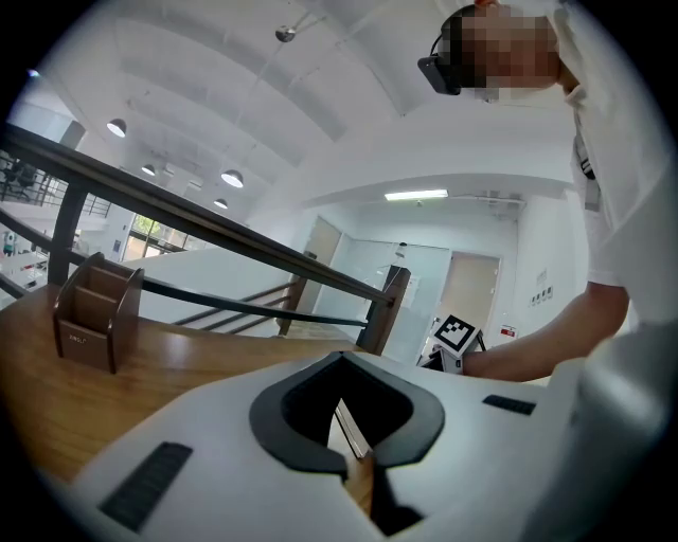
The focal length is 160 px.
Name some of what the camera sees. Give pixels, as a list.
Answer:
- brown wooden box (95, 313)

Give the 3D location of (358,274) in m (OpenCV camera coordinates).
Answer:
(0.495, 0.091, 3.861)

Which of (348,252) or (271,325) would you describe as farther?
(348,252)

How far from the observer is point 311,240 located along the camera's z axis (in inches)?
140.04

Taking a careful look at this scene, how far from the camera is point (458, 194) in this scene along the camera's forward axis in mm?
2177

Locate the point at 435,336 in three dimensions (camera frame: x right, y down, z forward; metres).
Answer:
(0.168, 0.113, 0.239)

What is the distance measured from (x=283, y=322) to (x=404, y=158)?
255.4 cm

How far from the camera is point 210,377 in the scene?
0.644 feet

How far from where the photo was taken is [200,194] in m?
4.185

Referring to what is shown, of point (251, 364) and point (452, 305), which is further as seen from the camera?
point (452, 305)

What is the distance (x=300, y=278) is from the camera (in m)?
2.187

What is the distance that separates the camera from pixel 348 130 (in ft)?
8.204

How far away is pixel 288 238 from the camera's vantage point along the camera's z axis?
3203 mm

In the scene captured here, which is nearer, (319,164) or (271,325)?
(271,325)

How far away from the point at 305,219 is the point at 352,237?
4.712 feet

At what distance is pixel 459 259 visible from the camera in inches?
104.21

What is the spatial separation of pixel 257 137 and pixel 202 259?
3409mm

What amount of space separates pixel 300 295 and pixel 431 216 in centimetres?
304.6
